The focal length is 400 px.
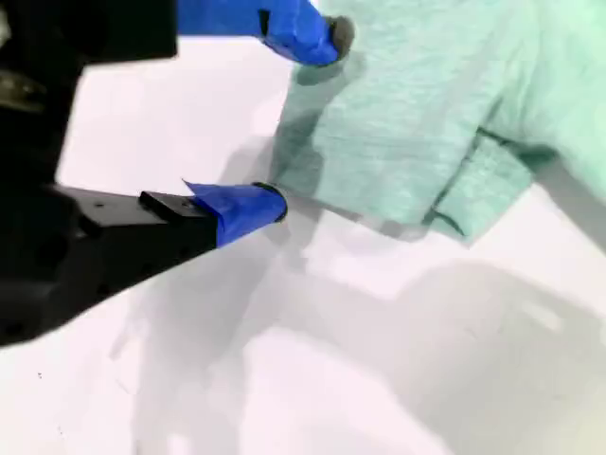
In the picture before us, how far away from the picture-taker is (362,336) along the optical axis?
108mm

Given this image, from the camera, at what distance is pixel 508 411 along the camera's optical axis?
0.086 m

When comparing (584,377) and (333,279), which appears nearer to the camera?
(584,377)

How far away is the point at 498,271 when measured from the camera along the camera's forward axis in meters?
0.090

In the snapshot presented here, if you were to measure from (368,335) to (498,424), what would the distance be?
0.034 meters

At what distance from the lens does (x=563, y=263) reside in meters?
0.083

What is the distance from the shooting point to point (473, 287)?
0.305 ft

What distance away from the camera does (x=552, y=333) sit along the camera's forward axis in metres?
0.083

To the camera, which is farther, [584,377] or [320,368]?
[320,368]

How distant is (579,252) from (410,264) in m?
0.036

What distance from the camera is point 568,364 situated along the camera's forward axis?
8.1cm

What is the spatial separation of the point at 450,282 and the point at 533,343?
2.1 centimetres

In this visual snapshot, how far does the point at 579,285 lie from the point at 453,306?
2.6cm

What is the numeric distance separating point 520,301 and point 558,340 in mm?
10

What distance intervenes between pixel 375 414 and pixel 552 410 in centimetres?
4.0

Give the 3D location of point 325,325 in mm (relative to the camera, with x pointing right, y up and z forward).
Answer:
(0, -33, 115)

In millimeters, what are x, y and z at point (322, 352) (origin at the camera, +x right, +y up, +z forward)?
(0, -41, 114)

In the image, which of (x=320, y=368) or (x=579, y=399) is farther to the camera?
(x=320, y=368)

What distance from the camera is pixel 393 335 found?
0.103m

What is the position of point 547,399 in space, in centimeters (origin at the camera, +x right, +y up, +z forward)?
(4.4, -3.9, 8.3)

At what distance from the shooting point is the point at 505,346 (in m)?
0.088
